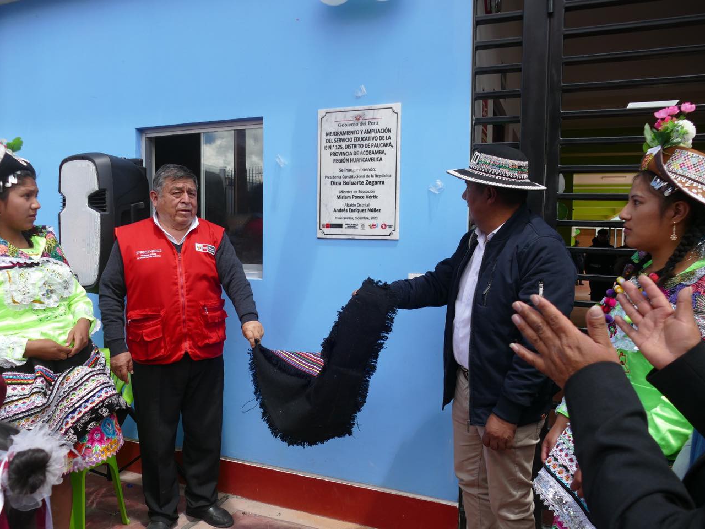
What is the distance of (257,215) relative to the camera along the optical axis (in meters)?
3.52

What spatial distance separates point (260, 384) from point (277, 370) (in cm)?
13

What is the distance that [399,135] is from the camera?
2.95 meters

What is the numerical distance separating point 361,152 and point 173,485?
2.32m

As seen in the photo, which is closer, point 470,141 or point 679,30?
point 470,141

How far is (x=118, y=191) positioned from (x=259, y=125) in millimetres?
1000

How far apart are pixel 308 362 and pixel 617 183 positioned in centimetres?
1317

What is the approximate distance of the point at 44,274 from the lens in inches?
102

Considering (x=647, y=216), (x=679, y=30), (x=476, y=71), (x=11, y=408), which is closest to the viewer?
(x=647, y=216)

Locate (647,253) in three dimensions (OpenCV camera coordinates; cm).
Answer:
(116, -4, 203)

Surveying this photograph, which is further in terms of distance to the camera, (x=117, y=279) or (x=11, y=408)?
(x=117, y=279)

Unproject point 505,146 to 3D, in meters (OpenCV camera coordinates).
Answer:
(0.71, -0.55, 2.39)

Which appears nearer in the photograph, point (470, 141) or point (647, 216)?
point (647, 216)

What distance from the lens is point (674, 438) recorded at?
155 cm

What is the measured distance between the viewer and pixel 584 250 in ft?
8.83

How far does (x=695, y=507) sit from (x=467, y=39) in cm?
250

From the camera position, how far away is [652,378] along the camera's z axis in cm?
106

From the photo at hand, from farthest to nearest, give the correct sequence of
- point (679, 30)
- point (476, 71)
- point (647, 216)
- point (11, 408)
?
point (679, 30), point (476, 71), point (11, 408), point (647, 216)

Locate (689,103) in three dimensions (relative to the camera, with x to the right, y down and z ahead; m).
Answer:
(1.28, -0.61, 1.96)

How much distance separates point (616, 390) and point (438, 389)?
2.09 m

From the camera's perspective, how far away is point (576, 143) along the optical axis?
8.84ft

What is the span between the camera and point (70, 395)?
8.33ft

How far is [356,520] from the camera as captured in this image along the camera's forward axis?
10.2ft
